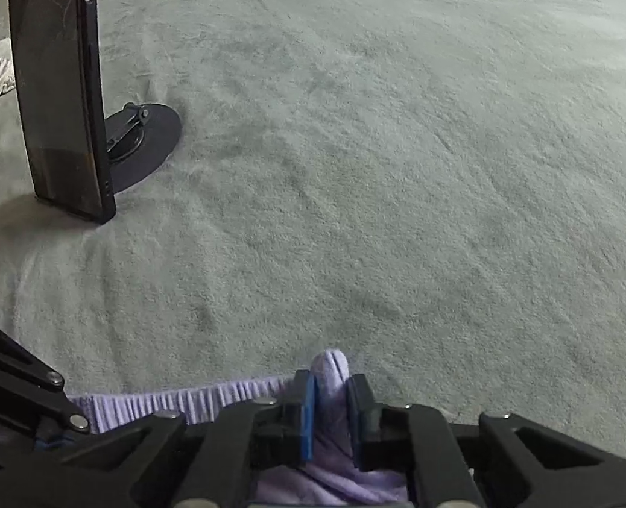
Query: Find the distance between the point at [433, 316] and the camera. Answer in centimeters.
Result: Roughly 18.3 cm from the viewpoint.
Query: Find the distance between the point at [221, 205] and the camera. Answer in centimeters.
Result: Roughly 23.0 cm from the viewpoint.
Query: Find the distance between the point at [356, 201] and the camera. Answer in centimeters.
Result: Roughly 22.4 cm from the viewpoint.
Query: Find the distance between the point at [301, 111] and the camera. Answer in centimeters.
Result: Roughly 27.4 cm from the viewpoint.
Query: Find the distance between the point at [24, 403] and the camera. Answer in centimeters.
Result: Roughly 13.4 cm from the viewpoint.
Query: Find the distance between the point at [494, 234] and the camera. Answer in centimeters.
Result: Roughly 20.6 cm from the viewpoint.
